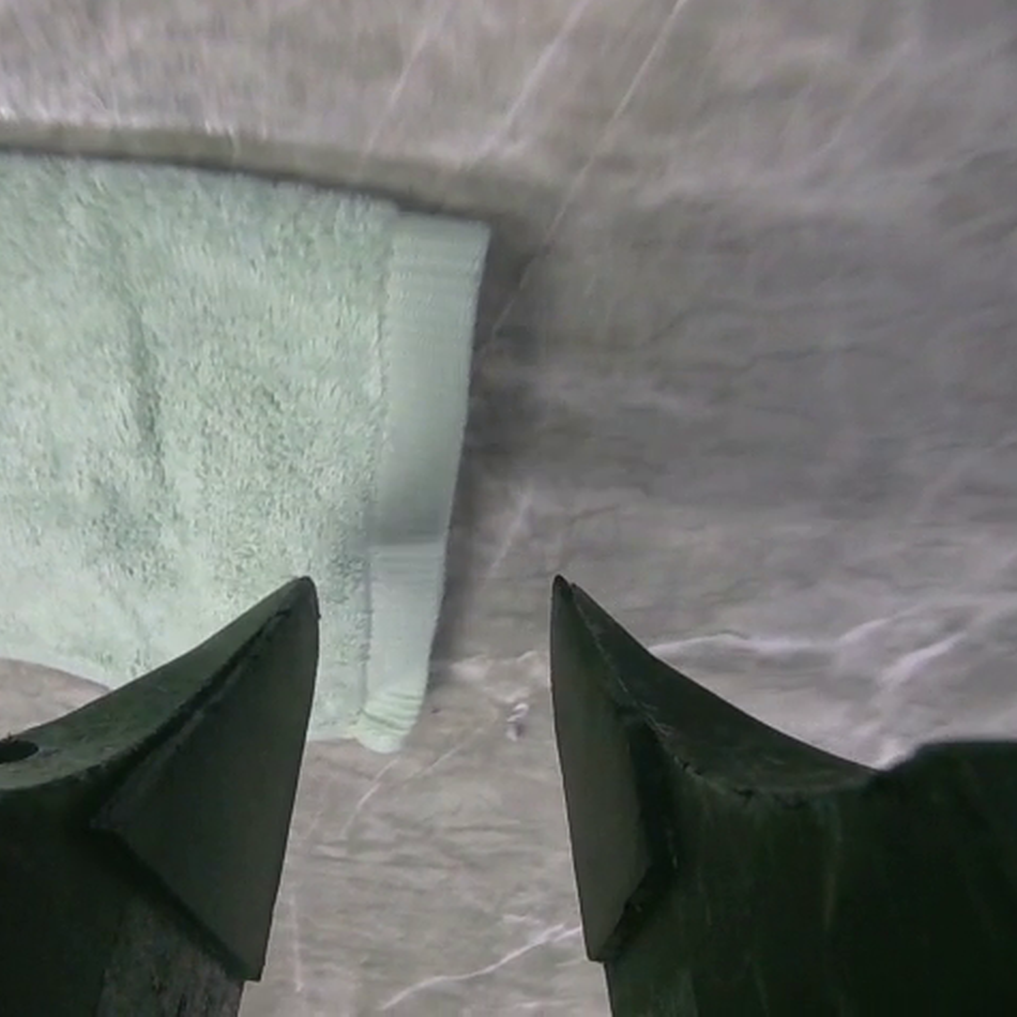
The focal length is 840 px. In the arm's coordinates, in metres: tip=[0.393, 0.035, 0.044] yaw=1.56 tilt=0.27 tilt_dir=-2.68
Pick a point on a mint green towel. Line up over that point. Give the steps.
Mint green towel: at (84, 401)
Going straight down, the gripper lands at: (447, 532)
Gap right in the picture ~ -0.068 m
Gap up in the picture ~ 0.024 m
Picture right, in the arm's axes = (cos(yaw), sin(yaw)) = (cos(1.56), sin(1.56)) = (0.011, 1.000)
Picture up, in the arm's axes = (-sin(yaw), cos(yaw)) = (-1.000, 0.011)
Move = gap right * picture right + gap up * picture up = -0.068 * (0.011, 1.000) + 0.024 * (-1.000, 0.011) = (-0.025, -0.068) m
Target = tip + move = (0.393, 0.035) + (-0.025, -0.068) = (0.368, -0.033) m
Length of the move = sqrt((-0.025)**2 + (-0.068)**2) = 0.072 m
Lined up already (within 0.02 m)? 0.072 >= 0.02, so no
